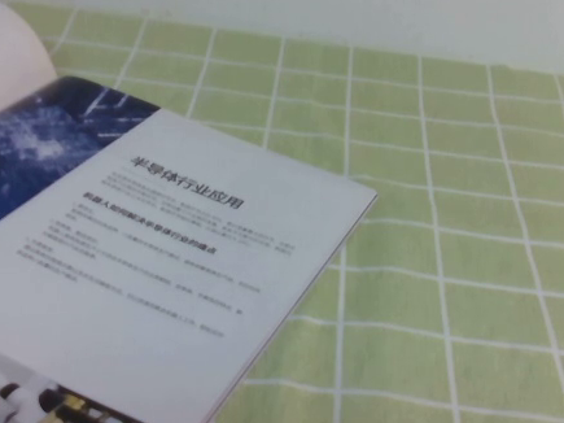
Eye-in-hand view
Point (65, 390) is zero inches above the tabletop.
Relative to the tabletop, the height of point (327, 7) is one inch.
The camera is nine inches above the tabletop.
